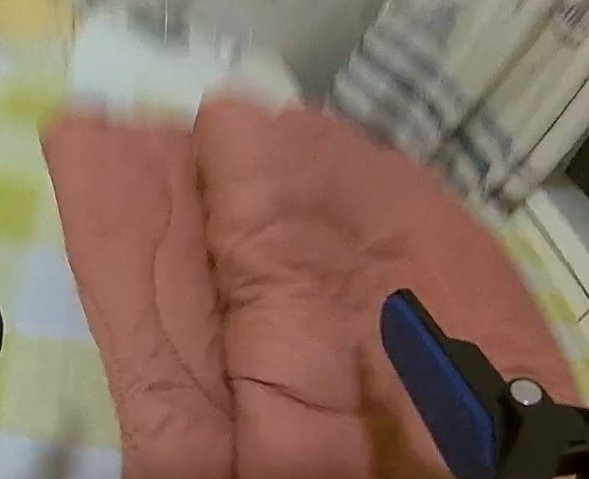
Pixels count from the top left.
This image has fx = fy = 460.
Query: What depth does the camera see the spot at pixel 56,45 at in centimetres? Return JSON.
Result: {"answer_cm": 71.8}
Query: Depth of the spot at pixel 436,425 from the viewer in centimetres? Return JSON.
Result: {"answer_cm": 9.0}
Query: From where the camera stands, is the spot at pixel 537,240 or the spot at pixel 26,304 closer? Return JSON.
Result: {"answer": "spot at pixel 26,304"}
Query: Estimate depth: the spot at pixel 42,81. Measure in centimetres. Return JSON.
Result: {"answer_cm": 33.9}
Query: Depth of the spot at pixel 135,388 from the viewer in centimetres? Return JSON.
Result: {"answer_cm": 14.3}
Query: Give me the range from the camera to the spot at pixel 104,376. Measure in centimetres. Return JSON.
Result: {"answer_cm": 20.6}
